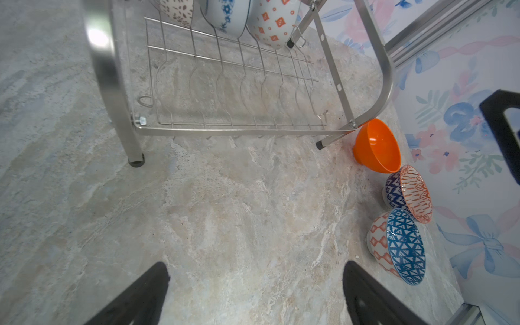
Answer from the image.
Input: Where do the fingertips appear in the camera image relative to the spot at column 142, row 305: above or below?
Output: Above
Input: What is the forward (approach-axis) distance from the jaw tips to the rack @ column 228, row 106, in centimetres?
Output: 23 cm
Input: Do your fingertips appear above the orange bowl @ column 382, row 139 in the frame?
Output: No
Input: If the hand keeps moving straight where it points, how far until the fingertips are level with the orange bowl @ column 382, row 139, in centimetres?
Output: 33 cm
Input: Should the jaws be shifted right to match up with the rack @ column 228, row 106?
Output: No
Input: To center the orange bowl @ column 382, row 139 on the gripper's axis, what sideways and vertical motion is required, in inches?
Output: Right 11 in, then down 2 in
